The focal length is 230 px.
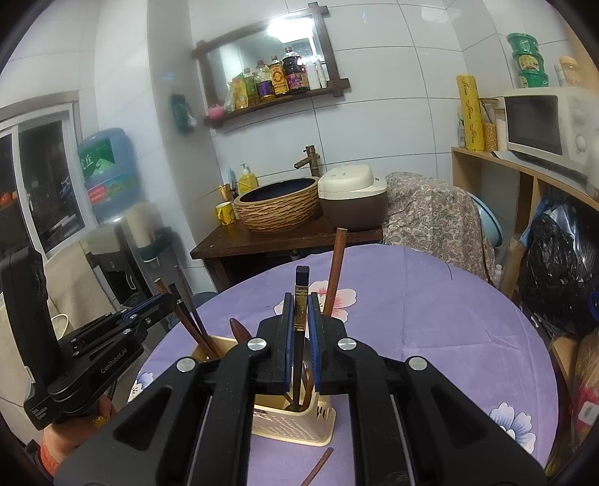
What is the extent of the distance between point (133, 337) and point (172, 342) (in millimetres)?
399

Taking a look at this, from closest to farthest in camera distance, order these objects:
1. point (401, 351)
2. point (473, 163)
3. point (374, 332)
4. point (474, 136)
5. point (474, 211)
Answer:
point (401, 351), point (374, 332), point (474, 211), point (474, 136), point (473, 163)

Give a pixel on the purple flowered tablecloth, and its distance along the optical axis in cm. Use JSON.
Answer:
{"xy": [431, 318], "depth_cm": 34.9}

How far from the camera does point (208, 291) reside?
1.101 m

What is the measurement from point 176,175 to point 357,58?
3.347 ft

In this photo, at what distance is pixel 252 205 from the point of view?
81.7 centimetres

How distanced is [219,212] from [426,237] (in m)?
0.955

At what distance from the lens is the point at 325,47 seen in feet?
2.674

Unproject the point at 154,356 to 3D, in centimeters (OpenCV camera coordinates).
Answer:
(-32.3, 25.6, 39.0)

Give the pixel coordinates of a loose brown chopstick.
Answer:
[318, 465]

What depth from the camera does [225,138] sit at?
113.5 cm

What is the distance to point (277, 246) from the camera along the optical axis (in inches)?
32.67

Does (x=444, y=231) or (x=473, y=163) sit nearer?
(x=444, y=231)

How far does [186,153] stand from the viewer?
0.940 m

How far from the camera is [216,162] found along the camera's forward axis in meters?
1.197

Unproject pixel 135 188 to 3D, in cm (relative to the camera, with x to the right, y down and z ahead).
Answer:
(-75.0, -24.2, 83.6)

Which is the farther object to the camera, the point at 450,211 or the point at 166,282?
the point at 166,282

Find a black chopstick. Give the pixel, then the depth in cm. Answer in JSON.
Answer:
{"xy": [300, 314], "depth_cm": 11.9}

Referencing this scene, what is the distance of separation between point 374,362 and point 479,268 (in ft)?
3.043

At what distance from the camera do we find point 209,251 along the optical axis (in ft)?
2.977
